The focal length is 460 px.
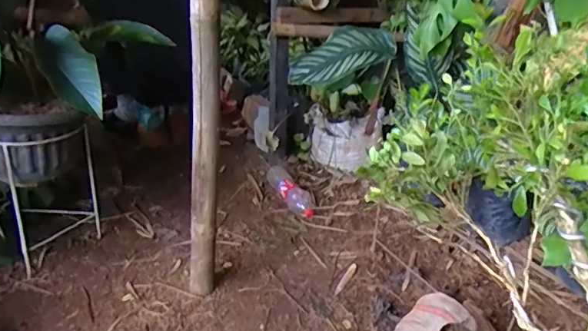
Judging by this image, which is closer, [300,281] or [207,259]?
[207,259]

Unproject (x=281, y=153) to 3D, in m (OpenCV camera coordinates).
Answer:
(-0.057, -0.057, 2.149)

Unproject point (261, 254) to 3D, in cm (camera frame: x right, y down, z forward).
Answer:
(-10.6, 29.5, 152.1)

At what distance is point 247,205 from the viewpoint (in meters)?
1.888

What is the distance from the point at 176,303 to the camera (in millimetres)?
1278

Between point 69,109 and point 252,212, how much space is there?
2.790 ft

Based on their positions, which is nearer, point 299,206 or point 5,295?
point 5,295

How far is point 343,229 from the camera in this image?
1695mm

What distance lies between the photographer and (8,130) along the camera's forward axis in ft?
3.746

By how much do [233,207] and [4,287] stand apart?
819 millimetres

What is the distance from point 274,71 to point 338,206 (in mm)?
608

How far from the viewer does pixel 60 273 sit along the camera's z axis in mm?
1370

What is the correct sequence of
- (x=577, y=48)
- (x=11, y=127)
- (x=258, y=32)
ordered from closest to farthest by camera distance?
1. (x=577, y=48)
2. (x=11, y=127)
3. (x=258, y=32)

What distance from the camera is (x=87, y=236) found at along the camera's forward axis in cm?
155.3

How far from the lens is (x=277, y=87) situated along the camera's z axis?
1.854 meters

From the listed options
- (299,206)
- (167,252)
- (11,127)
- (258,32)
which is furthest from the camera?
(258,32)

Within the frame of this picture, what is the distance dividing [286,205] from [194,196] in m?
0.630

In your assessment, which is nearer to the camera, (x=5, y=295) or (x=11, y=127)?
(x=11, y=127)

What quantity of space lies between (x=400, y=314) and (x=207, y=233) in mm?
577

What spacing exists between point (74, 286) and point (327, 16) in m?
1.287

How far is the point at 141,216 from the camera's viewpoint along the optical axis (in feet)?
5.625

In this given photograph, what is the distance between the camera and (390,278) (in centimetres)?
141.8

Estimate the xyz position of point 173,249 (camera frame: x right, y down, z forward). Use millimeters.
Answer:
(-402, 280, 1543)
